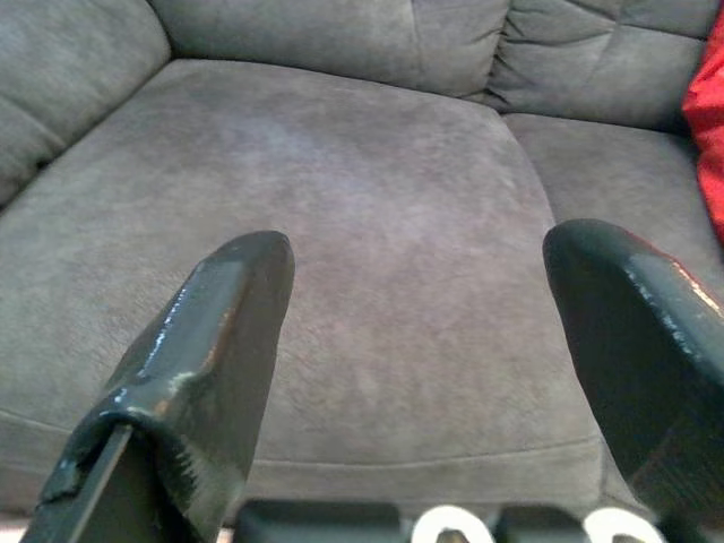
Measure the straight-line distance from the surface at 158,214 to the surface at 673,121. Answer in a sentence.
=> The estimated distance from the surface at 673,121 to the surface at 158,214 is 67.9 centimetres.
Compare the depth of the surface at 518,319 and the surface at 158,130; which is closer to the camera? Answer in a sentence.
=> Of the surface at 518,319 and the surface at 158,130, the shallower in depth is the surface at 518,319.
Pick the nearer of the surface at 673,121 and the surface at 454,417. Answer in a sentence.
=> Between the surface at 673,121 and the surface at 454,417, the one that comes first in depth is the surface at 454,417.
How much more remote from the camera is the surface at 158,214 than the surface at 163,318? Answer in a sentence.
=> How much farther the surface at 158,214 is than the surface at 163,318 from the camera: 28.2 centimetres.
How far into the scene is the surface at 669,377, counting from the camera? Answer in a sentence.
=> Along the camera's viewing axis, the surface at 669,377 is 6.0 centimetres out.
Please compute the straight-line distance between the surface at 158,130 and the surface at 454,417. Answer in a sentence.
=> A straight line from the surface at 158,130 to the surface at 454,417 would be 35.9 centimetres long.
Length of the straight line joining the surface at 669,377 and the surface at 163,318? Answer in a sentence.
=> The segment joining the surface at 669,377 and the surface at 163,318 has a length of 6.9 centimetres.
